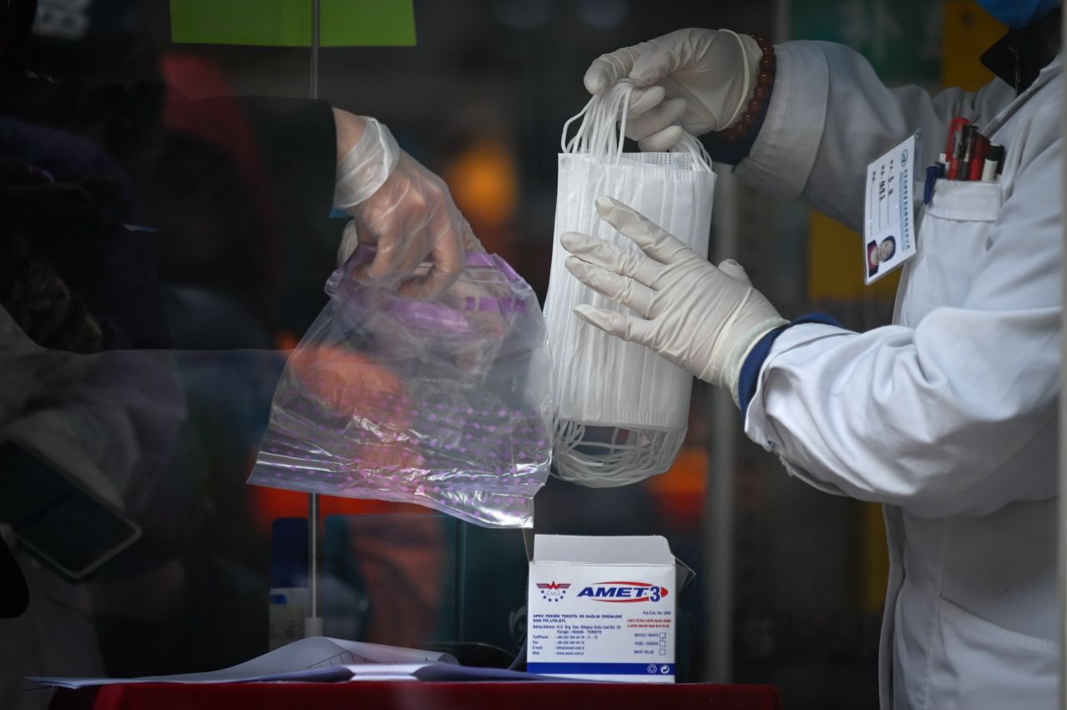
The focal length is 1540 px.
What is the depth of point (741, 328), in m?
0.98
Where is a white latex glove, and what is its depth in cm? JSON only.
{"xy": [670, 296], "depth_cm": 99.6}
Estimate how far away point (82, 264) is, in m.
1.07
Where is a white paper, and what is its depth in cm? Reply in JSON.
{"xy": [286, 665], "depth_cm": 100.7}
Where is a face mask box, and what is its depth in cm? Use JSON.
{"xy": [603, 607], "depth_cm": 97.0}
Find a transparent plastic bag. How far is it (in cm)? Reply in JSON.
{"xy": [419, 397], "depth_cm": 110.5}
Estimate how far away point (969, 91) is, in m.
1.14
